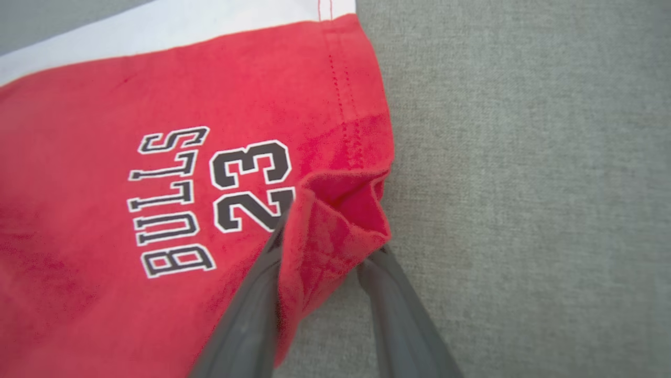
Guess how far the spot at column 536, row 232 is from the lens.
~0.088 m
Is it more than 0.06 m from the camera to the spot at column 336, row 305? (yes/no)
yes
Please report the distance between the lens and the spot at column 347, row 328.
~0.091 m
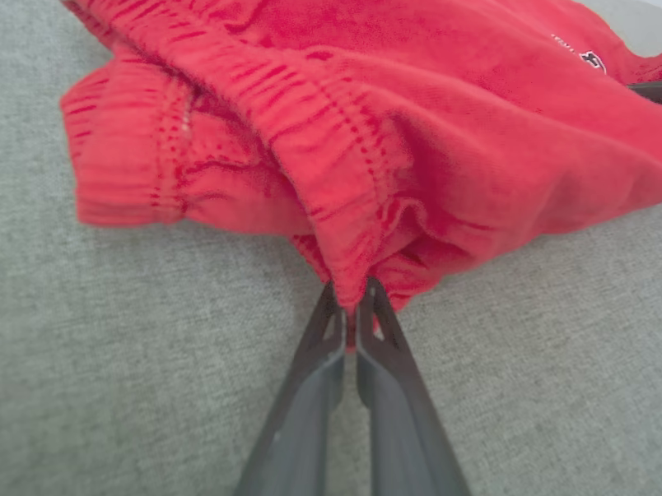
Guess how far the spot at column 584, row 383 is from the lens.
~0.117 m
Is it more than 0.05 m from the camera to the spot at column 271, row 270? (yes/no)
yes
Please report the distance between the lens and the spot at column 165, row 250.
~0.098 m
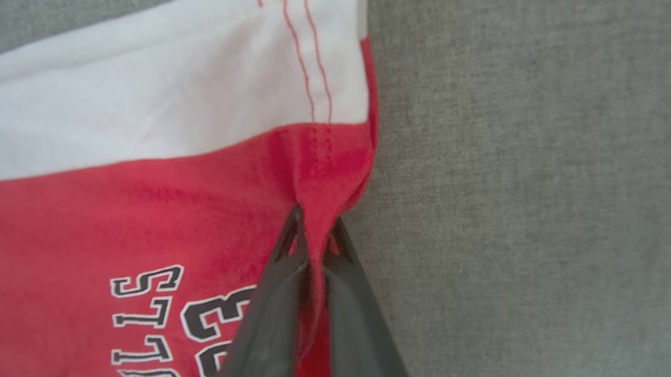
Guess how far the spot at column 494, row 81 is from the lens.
~0.081 m
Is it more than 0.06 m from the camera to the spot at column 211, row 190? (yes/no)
yes
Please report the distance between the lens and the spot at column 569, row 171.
~0.085 m
